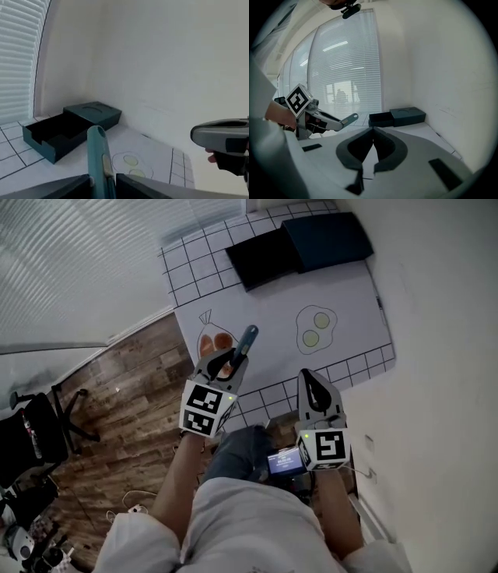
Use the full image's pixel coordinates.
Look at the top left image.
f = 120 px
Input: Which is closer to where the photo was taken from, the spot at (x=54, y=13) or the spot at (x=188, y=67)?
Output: spot at (x=54, y=13)
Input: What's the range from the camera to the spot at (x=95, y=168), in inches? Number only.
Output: 3.8
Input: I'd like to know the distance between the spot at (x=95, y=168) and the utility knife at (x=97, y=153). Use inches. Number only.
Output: 0.6
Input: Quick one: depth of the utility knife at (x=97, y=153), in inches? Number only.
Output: 4.2
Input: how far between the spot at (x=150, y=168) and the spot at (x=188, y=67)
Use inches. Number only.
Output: 16.3
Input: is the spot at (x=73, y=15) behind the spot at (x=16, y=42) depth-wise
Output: Yep
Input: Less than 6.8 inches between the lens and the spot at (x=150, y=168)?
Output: Nope
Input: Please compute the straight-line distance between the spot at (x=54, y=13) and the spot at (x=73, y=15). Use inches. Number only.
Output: 3.6
